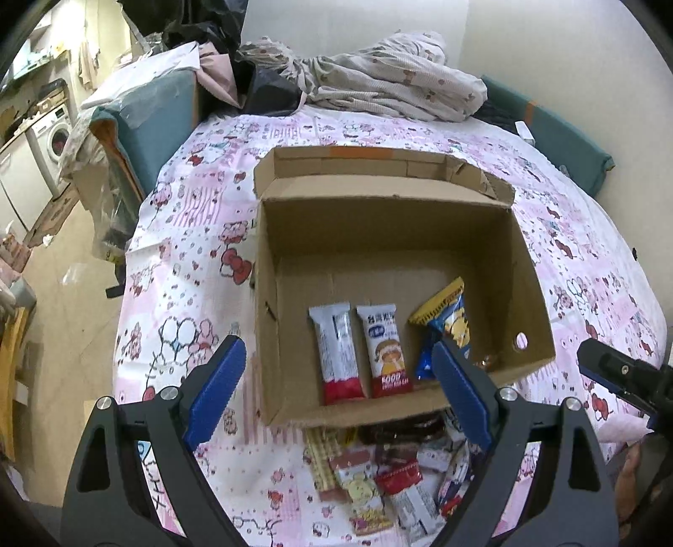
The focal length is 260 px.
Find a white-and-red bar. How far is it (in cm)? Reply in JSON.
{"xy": [339, 358], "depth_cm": 24.7}
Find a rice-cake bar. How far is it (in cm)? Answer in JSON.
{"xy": [385, 351], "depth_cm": 25.4}
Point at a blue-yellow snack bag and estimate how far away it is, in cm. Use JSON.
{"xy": [448, 324], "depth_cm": 24.2}
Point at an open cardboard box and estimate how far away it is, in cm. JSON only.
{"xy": [530, 278], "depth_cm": 22.6}
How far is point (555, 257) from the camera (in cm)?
38.7
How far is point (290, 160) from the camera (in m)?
0.36
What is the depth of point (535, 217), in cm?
46.4
